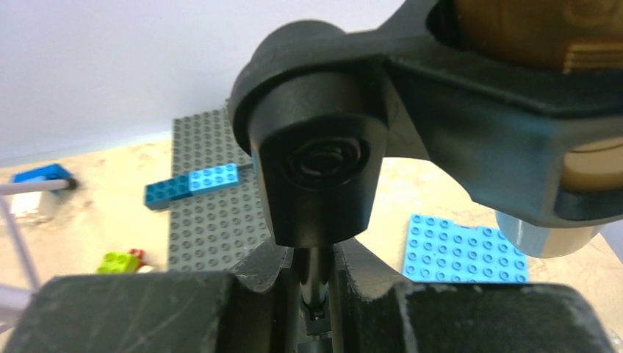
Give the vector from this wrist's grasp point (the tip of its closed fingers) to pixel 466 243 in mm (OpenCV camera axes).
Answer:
(171, 45, 213)

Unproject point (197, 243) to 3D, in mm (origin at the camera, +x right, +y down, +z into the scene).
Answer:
(-146, 76, 390)

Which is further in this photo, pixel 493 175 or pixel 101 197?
pixel 101 197

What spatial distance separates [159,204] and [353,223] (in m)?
0.419

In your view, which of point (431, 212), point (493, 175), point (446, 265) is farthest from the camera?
point (431, 212)

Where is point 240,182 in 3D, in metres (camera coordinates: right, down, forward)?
(-0.106, 0.003, 0.439)

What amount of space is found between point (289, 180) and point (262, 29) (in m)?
0.433

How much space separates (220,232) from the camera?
0.396 meters

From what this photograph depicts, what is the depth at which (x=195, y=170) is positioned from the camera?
455 millimetres

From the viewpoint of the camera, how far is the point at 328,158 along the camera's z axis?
61mm

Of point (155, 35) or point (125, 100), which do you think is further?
point (125, 100)

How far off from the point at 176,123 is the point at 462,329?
0.550 meters

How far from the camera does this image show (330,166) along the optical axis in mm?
63

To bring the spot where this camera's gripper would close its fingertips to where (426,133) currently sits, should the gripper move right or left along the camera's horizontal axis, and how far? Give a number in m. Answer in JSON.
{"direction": "right", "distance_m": 0.024}

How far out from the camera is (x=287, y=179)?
0.209ft

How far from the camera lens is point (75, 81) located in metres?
0.456

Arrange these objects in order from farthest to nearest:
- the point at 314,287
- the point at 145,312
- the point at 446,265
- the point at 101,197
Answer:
the point at 101,197 → the point at 446,265 → the point at 314,287 → the point at 145,312

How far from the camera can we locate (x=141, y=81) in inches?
18.63

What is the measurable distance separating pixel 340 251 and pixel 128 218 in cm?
44.3

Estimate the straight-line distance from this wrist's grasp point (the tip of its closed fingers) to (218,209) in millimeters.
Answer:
297

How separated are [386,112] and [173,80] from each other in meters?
0.497

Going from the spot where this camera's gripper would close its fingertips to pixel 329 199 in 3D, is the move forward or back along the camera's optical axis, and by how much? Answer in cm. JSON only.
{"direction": "back", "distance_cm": 7.9}

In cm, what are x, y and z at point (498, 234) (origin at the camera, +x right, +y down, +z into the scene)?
(20.6, 6.1, 36.1)

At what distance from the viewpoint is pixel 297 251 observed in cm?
9.6

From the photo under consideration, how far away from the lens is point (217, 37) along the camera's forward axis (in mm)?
437

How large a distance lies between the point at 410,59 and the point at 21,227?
59.9cm

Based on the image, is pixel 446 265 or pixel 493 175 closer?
pixel 493 175
